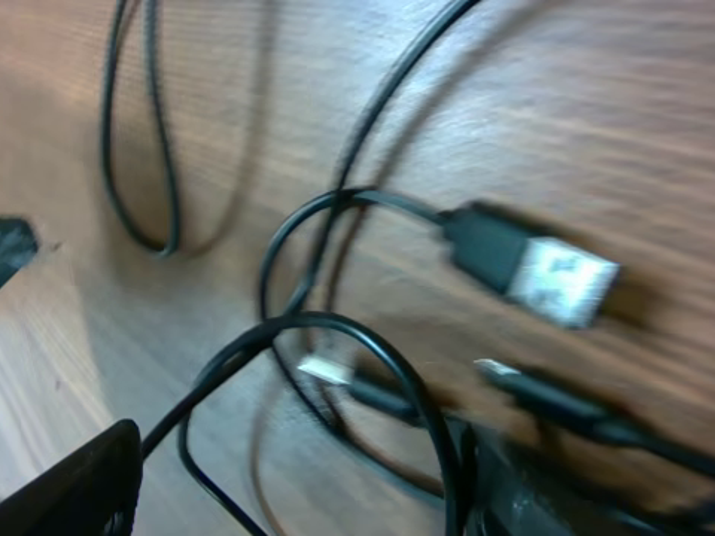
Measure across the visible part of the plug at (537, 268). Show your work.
Physical size: about 3.2 cm
Edges: (445, 222), (601, 301)
Apparent size = sqrt((601 - 445)^2 + (301 - 222)^2) = 175 px
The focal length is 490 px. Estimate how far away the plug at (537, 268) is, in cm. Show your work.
Depth = focal length * physical size / apparent size = 490 * 3.2 / 175 = 9.0 cm
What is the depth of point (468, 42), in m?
0.099
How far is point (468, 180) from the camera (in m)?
0.102
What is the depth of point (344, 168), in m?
0.122
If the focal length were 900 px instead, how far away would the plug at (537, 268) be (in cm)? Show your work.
Depth = focal length * physical size / apparent size = 900 * 3.2 / 175 = 16.5 cm
